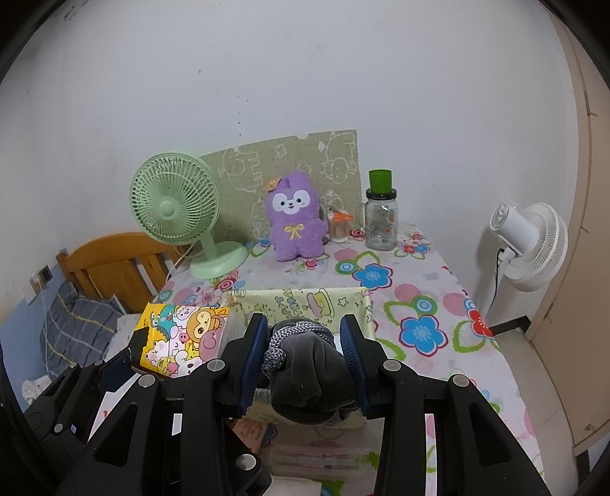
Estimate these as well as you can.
(1) If a divider were set up midway between the purple plush toy and the green desk fan, which compartment would the green desk fan end up in, from the camera's view: left or right?
Solution: left
(2) Turning the camera which way, left or right, would fail to move the green desk fan toward the centre of the frame?
Solution: right
